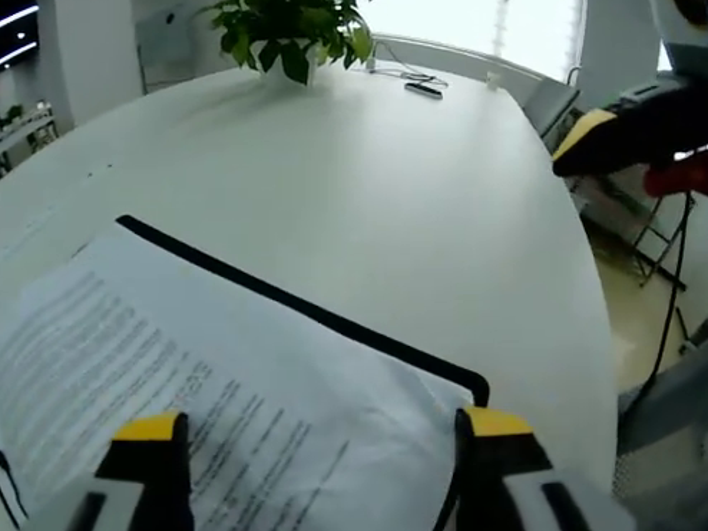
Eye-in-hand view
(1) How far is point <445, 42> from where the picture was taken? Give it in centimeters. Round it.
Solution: The distance from the camera to point <445, 42> is 163 centimetres.
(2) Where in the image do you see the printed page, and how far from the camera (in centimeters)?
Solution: <191, 365>, 13 centimetres
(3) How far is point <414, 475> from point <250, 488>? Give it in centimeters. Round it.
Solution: The distance from point <414, 475> to point <250, 488> is 7 centimetres.
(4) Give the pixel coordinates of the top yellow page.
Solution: The camera can't see the top yellow page from here.
